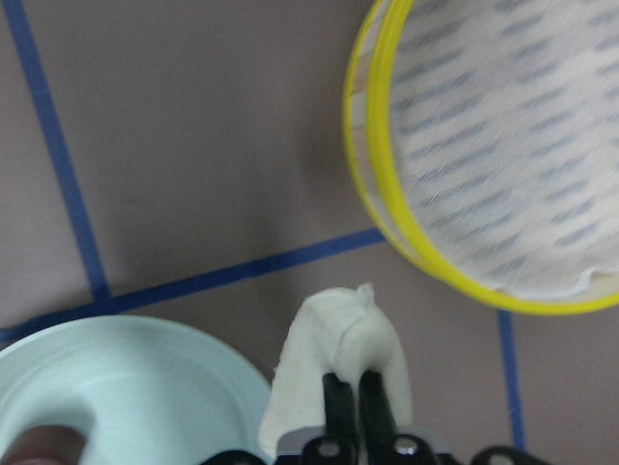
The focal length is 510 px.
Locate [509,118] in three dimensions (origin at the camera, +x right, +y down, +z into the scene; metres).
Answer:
(0.106, -0.060, 0.268)

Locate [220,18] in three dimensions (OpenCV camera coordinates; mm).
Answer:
(-48, -116, 274)

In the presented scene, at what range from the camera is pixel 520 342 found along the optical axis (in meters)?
0.347

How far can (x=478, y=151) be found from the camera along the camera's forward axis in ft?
0.885

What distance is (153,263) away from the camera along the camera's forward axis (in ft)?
0.968

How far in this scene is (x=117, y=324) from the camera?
27.8 centimetres

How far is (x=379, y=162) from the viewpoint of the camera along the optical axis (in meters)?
0.240

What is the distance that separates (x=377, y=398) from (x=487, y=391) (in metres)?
0.241

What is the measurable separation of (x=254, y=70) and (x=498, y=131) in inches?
5.38

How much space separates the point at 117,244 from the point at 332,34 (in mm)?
170

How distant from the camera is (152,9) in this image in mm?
268

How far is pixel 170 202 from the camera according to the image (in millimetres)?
290

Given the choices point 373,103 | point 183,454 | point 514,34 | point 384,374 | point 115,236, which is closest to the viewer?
point 384,374

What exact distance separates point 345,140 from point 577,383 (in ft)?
0.797

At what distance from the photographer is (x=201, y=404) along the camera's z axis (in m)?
0.314

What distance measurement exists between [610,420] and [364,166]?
28.0 centimetres

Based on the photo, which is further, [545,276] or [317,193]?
[317,193]

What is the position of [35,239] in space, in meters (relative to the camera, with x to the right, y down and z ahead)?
(-0.150, 0.004, 0.282)

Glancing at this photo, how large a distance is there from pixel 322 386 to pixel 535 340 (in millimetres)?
239

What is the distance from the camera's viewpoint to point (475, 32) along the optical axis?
0.847 ft

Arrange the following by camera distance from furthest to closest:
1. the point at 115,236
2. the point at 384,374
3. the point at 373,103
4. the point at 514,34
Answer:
the point at 115,236, the point at 514,34, the point at 373,103, the point at 384,374

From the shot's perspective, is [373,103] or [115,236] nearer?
[373,103]

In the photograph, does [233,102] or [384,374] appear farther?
[233,102]
